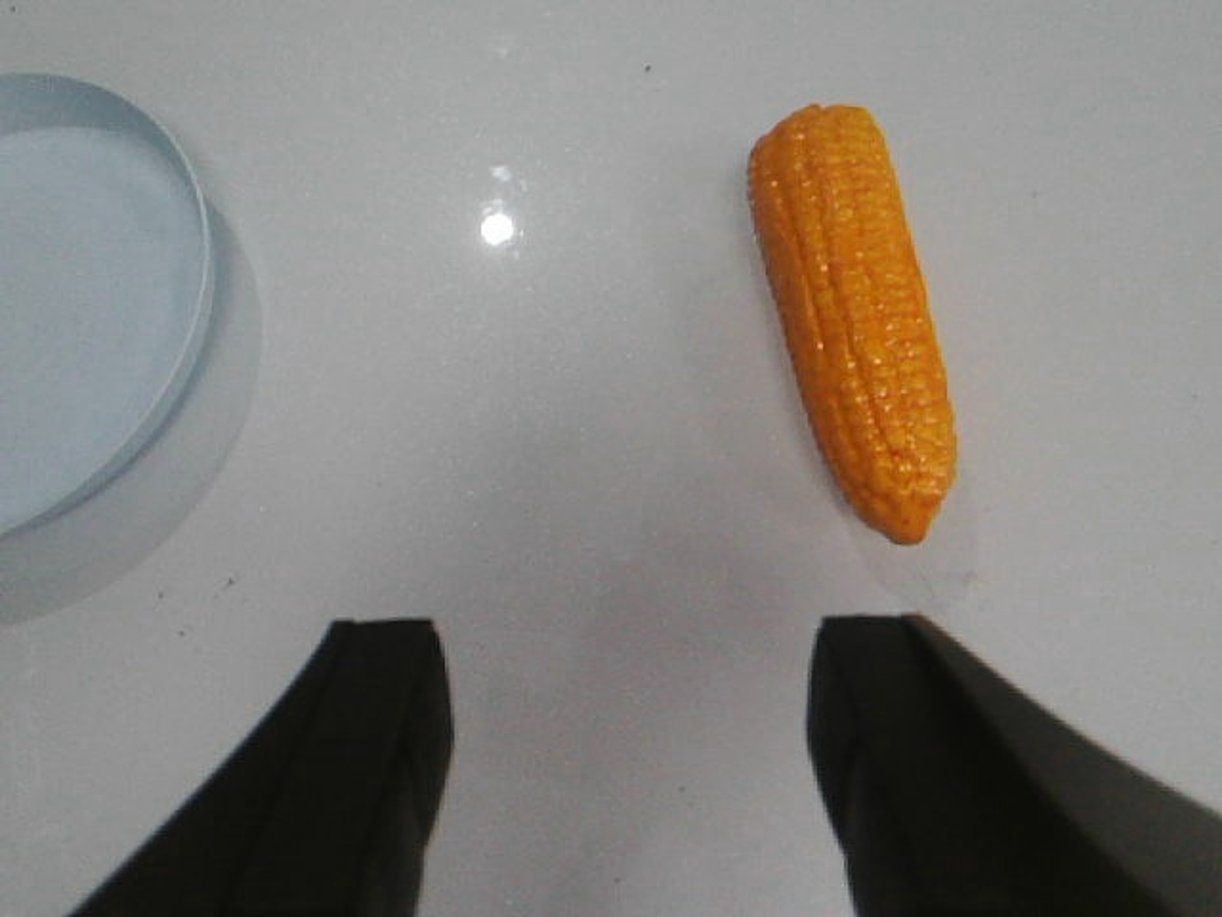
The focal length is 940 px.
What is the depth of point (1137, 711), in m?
0.268
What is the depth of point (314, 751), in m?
0.085
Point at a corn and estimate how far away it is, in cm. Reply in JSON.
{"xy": [846, 281], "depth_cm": 27.0}
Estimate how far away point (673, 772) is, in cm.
27.5
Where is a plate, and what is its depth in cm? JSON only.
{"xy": [104, 211], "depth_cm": 35.6}
